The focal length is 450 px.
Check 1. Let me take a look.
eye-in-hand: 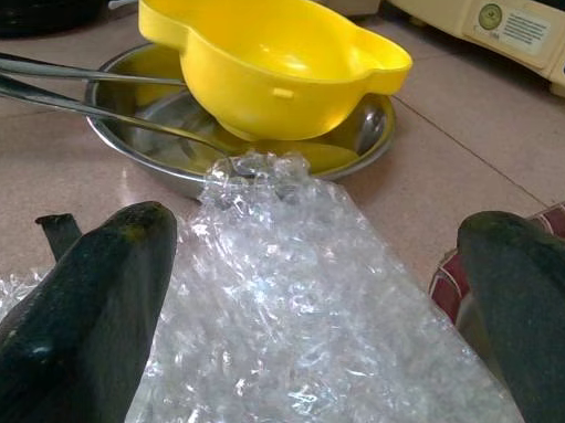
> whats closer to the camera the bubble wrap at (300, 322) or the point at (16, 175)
For the bubble wrap at (300, 322) versus the point at (16, 175), closer to the camera is the bubble wrap at (300, 322).
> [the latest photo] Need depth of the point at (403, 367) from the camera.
The estimated depth of the point at (403, 367) from the camera is 112 millimetres.
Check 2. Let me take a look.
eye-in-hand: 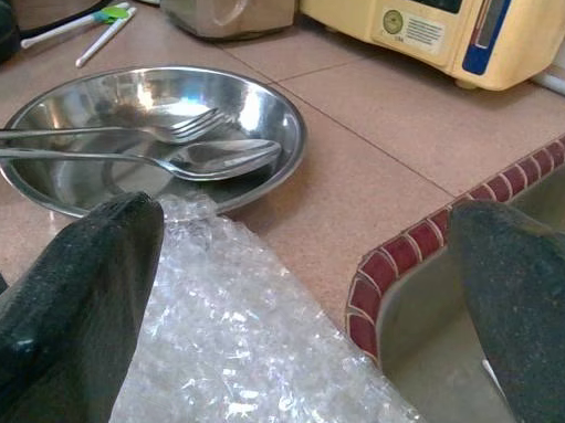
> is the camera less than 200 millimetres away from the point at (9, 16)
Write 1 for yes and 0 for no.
0
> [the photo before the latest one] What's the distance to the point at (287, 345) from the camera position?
The point at (287, 345) sits 113 millimetres from the camera.
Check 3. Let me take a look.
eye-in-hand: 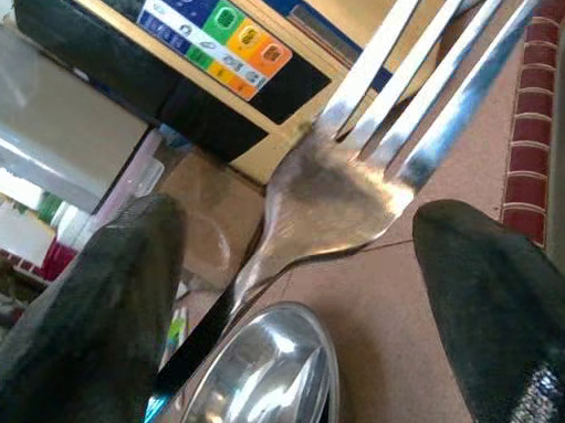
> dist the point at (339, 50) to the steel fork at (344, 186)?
The actual distance between the point at (339, 50) and the steel fork at (344, 186) is close to 205 millimetres.
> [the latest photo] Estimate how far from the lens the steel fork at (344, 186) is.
The depth of the steel fork at (344, 186) is 106 millimetres.
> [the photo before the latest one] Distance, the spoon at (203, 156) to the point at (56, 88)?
Between the spoon at (203, 156) and the point at (56, 88), the distance is 98 millimetres.
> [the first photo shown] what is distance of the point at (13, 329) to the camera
Relative to the camera, the point at (13, 329) sits at a depth of 57 millimetres.
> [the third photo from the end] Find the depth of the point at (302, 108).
The depth of the point at (302, 108) is 212 millimetres.
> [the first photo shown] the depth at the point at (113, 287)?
The point at (113, 287) appears at a camera distance of 65 millimetres.
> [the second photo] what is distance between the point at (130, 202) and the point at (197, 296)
The vector from the point at (130, 202) to the point at (197, 296) has a length of 57 millimetres.
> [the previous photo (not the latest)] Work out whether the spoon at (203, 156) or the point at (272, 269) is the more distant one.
Of the spoon at (203, 156) and the point at (272, 269), the camera is farther from the spoon at (203, 156).
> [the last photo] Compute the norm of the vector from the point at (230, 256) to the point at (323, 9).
The direct distance between the point at (230, 256) and the point at (323, 9) works out to 240 millimetres.
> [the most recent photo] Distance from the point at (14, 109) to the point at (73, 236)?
The straight-line distance between the point at (73, 236) and the point at (14, 109) is 172 millimetres.
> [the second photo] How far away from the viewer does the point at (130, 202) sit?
The distance from the camera to the point at (130, 202) is 91 millimetres.
